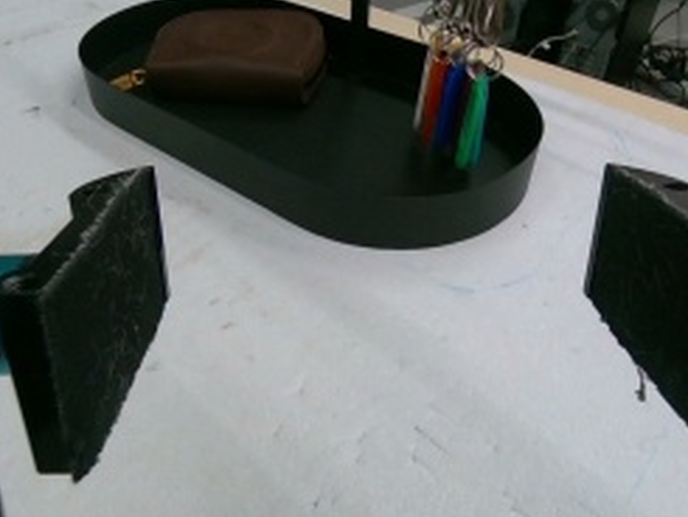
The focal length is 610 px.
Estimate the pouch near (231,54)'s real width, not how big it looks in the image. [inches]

Close to 4.2 inches.

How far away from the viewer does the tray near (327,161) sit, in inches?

I'd say 12.9 inches.

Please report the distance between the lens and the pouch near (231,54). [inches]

That's 14.5 inches.

